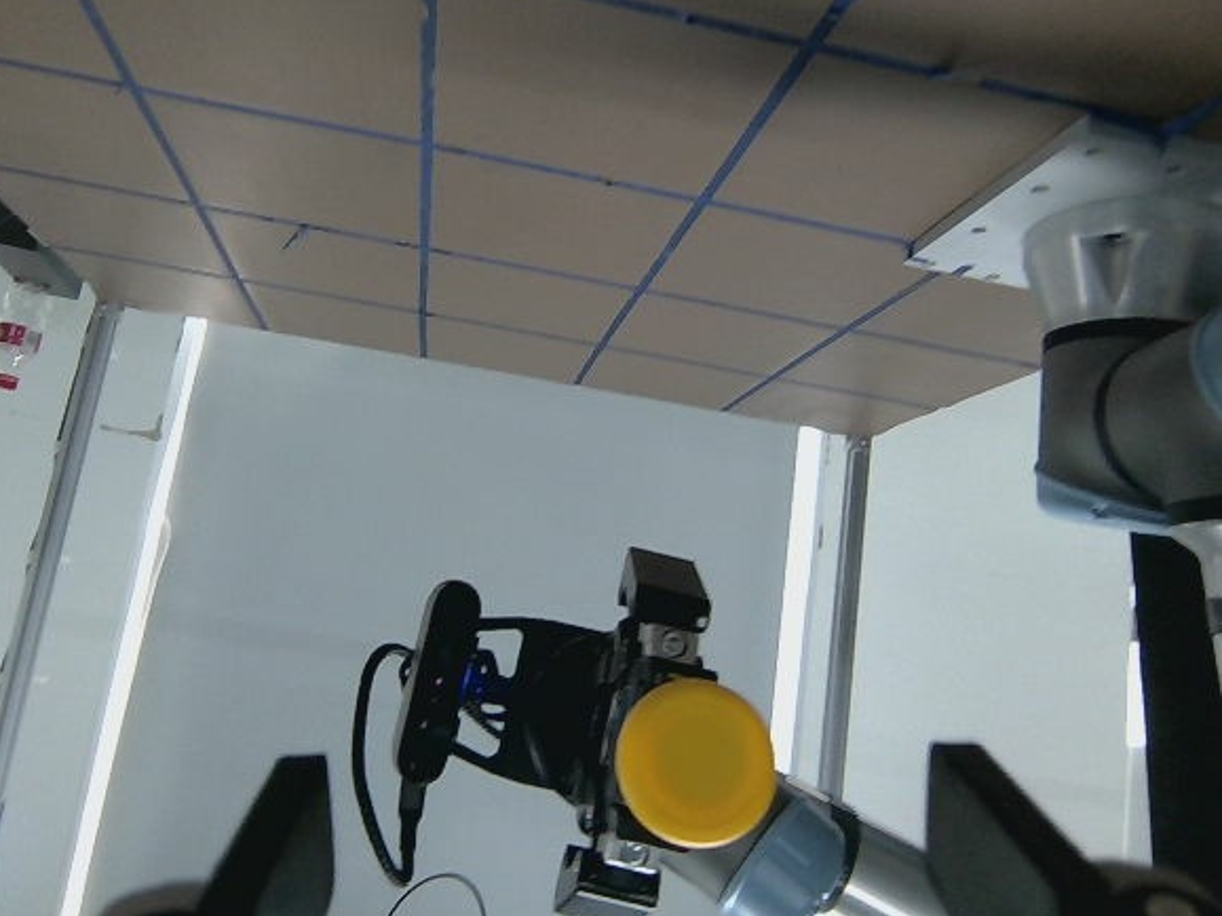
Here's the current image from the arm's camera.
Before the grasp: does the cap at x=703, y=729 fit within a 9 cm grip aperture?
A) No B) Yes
B
